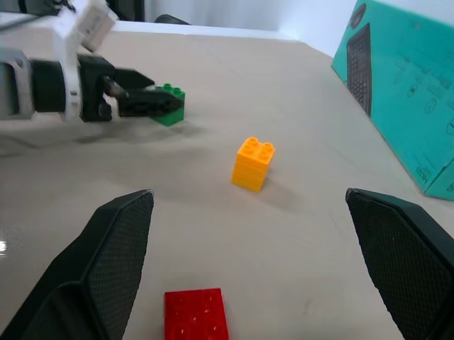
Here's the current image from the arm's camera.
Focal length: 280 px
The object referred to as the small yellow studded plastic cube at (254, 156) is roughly 4.5 cm long.
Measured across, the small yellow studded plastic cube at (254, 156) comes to 2.9 cm.
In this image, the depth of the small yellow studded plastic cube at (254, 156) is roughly 25.2 cm.
